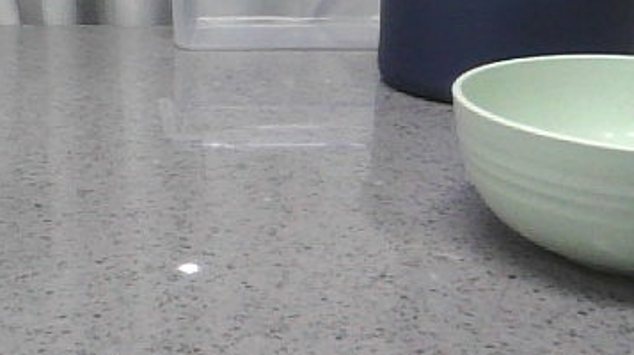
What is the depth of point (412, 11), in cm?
50.8
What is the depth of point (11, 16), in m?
0.750
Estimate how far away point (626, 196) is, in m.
0.262
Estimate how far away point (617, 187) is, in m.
0.262
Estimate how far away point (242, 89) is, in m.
0.656
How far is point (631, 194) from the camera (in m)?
0.261
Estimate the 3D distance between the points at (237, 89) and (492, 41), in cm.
22.7
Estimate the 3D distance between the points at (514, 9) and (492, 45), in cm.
2.1
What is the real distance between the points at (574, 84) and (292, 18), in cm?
48.5
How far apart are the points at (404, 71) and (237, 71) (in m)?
0.169
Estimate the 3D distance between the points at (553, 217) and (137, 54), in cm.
56.4
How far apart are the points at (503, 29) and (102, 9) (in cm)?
45.4
